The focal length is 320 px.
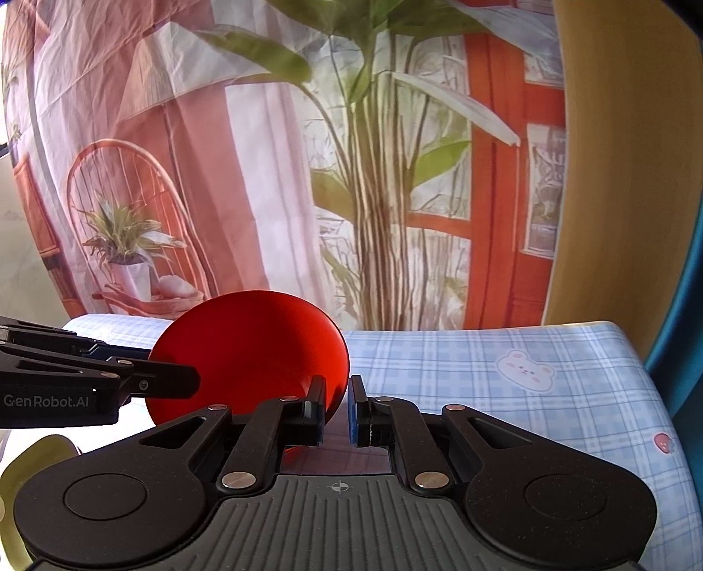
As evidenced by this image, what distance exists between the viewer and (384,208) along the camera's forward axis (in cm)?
38.4

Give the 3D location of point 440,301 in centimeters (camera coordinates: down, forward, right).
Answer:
(-0.8, 42.4, 13.9)

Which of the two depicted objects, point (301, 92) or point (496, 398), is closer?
point (496, 398)

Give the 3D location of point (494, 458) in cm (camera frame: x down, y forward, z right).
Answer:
(3.3, 6.0, 3.4)

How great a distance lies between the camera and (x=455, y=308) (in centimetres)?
41.7

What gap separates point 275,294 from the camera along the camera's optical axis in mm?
197

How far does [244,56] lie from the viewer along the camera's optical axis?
1.007ft

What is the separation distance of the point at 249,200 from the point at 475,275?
318 mm

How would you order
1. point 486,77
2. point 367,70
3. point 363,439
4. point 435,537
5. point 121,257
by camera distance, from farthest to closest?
point 121,257, point 367,70, point 486,77, point 363,439, point 435,537

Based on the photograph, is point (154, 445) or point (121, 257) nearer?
point (154, 445)

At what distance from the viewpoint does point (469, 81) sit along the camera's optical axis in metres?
0.263

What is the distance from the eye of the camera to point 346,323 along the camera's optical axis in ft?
1.680

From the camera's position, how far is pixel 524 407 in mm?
263

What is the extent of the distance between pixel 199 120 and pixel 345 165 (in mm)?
219

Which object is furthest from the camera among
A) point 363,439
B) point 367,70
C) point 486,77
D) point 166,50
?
point 166,50

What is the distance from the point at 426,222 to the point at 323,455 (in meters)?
0.280

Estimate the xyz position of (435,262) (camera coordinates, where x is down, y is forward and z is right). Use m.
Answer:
(-0.056, 0.394, 0.123)

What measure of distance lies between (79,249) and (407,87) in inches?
31.90

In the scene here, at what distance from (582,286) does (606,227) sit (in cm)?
8.6

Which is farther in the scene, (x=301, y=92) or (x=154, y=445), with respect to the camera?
(x=301, y=92)

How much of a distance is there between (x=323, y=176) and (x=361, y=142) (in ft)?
0.226

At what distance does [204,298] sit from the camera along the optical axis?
58.2cm

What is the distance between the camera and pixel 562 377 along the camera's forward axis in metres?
0.281
